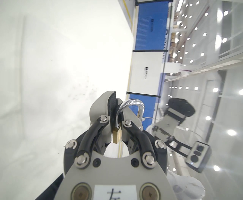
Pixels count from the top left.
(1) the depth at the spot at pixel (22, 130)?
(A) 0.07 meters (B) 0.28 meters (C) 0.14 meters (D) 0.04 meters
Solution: (C) 0.14 meters
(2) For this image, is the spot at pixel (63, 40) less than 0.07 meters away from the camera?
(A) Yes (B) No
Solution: (B) No
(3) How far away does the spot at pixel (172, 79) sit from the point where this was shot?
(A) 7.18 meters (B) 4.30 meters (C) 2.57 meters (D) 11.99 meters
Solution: (A) 7.18 meters
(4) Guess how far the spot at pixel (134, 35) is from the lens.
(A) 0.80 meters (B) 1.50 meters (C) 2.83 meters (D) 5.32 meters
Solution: (C) 2.83 meters
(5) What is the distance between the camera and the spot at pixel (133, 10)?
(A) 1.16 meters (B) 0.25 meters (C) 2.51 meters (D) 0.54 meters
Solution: (C) 2.51 meters
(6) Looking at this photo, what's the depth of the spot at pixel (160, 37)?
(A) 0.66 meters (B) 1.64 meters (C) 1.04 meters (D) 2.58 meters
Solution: (D) 2.58 meters
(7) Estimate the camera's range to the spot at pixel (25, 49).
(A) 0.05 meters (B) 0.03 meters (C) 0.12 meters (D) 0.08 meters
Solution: (C) 0.12 meters
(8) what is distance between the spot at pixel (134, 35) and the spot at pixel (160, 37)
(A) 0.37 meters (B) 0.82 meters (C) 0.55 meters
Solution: (B) 0.82 meters
